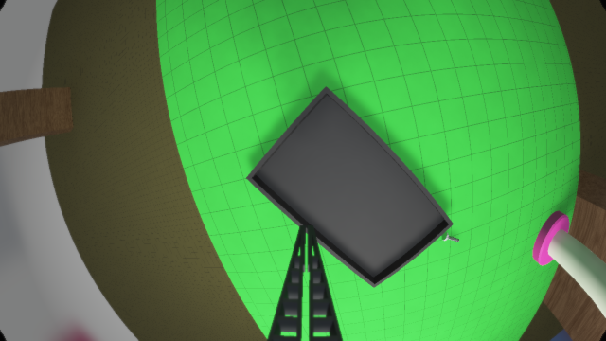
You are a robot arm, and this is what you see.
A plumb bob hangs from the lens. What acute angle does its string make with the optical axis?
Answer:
about 16°
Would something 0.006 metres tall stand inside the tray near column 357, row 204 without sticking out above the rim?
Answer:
yep
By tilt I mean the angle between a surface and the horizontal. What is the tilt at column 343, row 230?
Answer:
about 0°
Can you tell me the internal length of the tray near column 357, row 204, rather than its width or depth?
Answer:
about 0.174 metres
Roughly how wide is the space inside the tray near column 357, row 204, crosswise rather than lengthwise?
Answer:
about 0.102 metres
